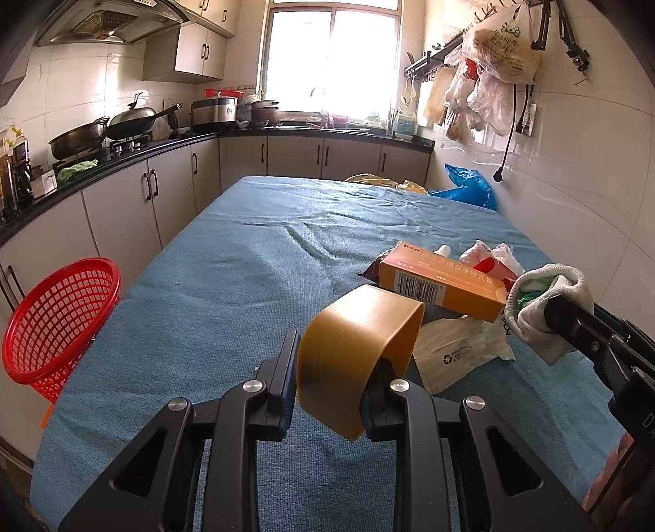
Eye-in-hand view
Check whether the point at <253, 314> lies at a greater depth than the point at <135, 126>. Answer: no
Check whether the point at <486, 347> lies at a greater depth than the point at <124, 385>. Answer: yes
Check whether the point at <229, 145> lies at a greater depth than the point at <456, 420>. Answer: yes
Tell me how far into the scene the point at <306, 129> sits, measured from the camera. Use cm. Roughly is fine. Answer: Close to 143cm.
